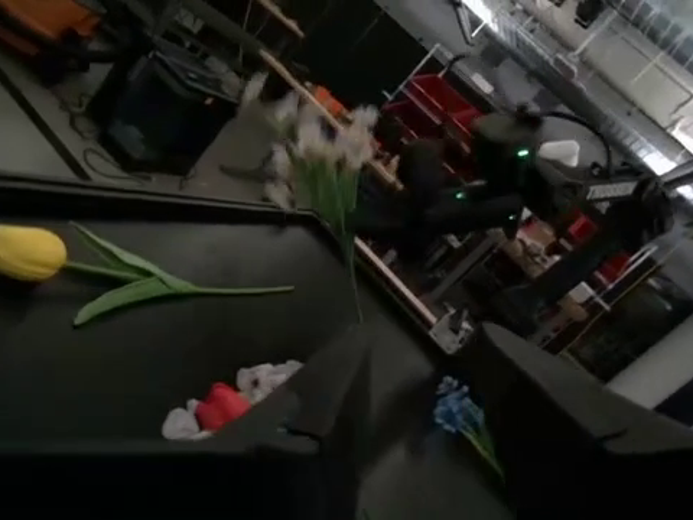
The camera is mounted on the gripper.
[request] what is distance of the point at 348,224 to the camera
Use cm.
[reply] ~50.8 centimetres
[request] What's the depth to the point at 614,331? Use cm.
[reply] ~471.9 centimetres
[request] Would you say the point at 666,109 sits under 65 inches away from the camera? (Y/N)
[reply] N
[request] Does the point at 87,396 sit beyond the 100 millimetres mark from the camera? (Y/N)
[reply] Y
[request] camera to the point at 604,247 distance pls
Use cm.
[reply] ~65.9 centimetres
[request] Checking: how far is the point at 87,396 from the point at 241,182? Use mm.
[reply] ~3167 millimetres
